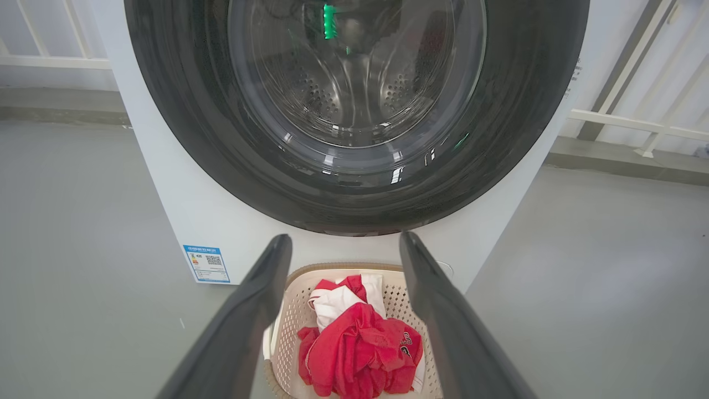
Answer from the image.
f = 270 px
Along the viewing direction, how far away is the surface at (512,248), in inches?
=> ~32.7 inches
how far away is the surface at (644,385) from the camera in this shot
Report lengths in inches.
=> ~21.6 inches
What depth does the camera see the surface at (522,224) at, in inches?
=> ~36.8 inches
